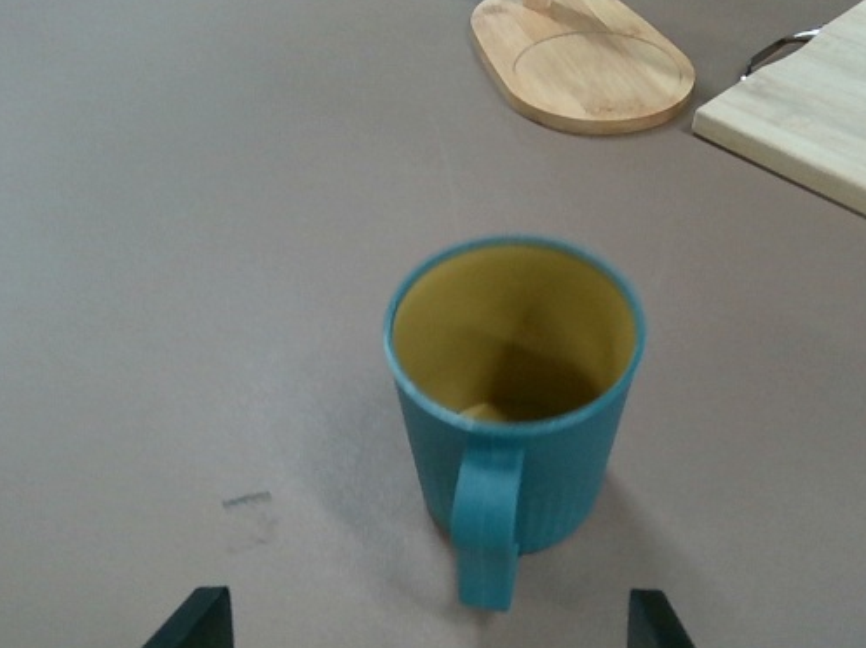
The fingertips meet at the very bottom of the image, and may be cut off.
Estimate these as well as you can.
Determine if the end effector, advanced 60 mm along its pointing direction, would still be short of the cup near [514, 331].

Yes

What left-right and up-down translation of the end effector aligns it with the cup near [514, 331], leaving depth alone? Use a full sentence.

To line the gripper up with the cup near [514, 331], it should move 27 mm right and 69 mm up.

